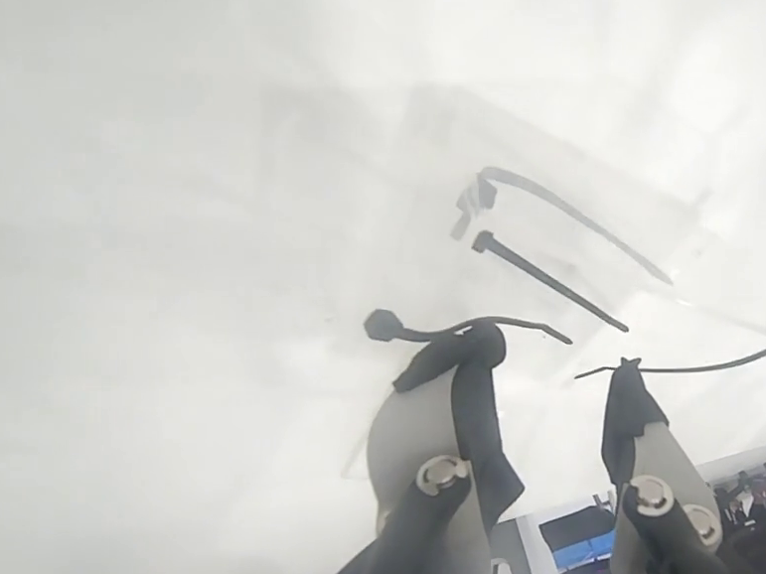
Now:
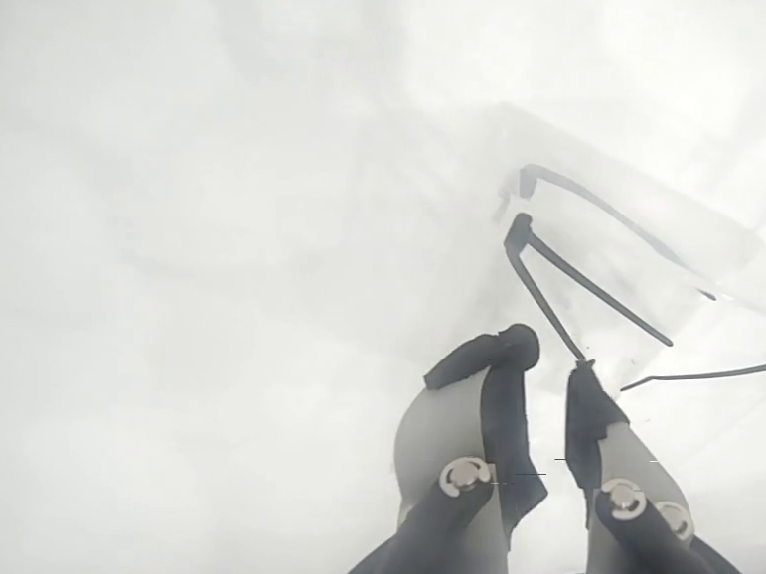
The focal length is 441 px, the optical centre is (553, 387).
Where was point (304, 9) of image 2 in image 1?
out of view
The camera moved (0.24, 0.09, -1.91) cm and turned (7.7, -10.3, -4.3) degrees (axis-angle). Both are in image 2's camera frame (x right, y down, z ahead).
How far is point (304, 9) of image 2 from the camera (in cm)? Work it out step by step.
Match in image 1: out of view, so can't triangulate
Depth by eye ≈ 8.4 cm
